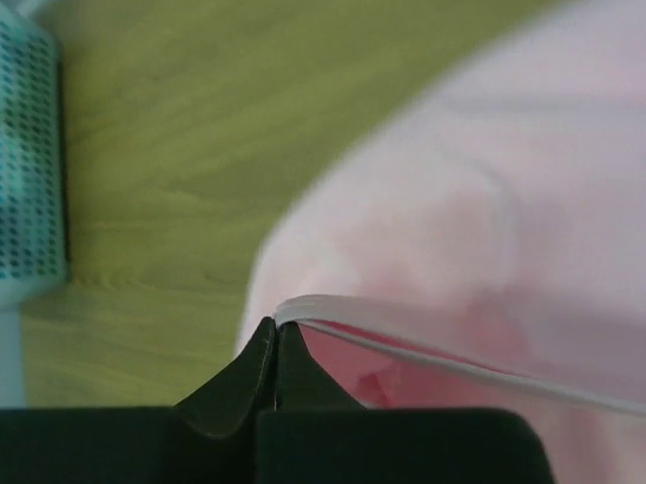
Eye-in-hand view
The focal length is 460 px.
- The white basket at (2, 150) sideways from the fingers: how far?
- left: 27.5 cm
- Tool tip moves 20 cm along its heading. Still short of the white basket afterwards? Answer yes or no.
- yes
